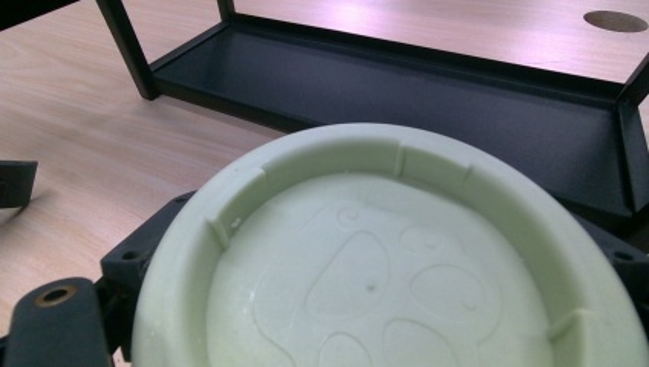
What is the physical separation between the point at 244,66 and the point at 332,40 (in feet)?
0.228

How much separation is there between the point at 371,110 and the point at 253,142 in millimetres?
74

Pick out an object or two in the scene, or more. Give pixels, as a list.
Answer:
- pale green round dish (383, 259)

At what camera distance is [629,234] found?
0.136 metres

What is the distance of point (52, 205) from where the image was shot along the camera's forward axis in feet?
0.579

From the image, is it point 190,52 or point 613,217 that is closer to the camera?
point 613,217

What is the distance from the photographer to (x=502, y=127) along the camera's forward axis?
0.182m

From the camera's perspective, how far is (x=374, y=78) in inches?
8.63

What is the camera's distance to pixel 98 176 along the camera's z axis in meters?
0.190

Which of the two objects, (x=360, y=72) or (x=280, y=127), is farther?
(x=360, y=72)

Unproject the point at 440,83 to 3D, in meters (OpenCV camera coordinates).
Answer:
(0.075, -0.064, 0.213)

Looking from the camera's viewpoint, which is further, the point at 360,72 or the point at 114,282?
the point at 360,72

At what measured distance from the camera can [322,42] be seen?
9.98 inches

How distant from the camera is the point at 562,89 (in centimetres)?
20.0

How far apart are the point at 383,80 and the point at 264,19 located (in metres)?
0.119

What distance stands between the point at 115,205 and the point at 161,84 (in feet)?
0.322

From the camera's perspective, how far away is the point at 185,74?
0.760 feet

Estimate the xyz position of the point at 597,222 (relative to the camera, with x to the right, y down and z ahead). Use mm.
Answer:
(119, 17, 144)
